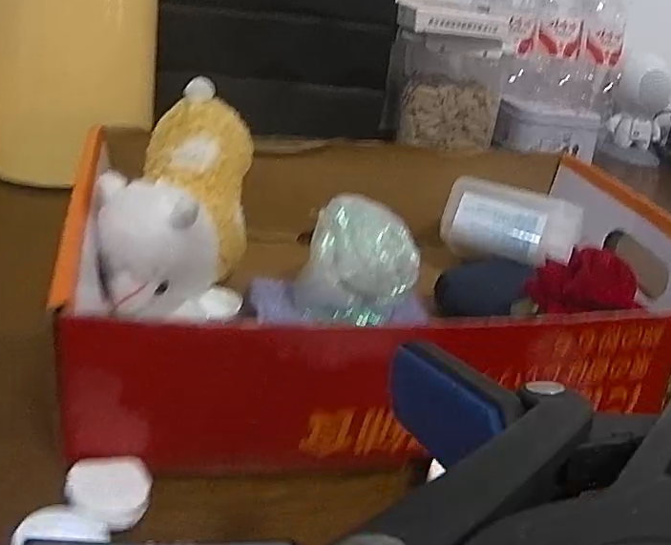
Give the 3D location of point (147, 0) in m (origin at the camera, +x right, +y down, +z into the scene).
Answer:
(-0.132, -0.197, 0.476)

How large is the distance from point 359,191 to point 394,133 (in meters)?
0.256

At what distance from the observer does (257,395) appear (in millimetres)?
239

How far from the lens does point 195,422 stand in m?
0.239

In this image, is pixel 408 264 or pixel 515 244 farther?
pixel 515 244

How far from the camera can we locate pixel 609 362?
278 mm

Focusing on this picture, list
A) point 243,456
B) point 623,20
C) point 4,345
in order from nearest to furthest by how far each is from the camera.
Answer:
point 243,456 → point 4,345 → point 623,20

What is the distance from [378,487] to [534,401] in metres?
0.169

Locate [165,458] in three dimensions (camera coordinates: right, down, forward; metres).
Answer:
(-0.058, 0.068, 0.245)

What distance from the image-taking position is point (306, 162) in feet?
1.463

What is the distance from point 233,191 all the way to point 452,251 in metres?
0.178

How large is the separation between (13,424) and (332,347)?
0.133 m

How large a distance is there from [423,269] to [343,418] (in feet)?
0.698

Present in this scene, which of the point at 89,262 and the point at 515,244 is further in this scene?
the point at 515,244

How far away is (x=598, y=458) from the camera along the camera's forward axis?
0.098 m

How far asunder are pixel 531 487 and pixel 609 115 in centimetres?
83.2

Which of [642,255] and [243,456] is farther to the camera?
[642,255]

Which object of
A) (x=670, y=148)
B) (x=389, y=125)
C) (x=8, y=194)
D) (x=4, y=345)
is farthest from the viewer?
(x=670, y=148)

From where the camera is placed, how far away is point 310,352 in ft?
0.770

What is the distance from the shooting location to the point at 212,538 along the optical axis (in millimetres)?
231

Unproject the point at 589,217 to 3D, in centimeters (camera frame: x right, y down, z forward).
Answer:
(17.2, -3.2, 45.8)

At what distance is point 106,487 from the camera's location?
22.7cm

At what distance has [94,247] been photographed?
291 millimetres
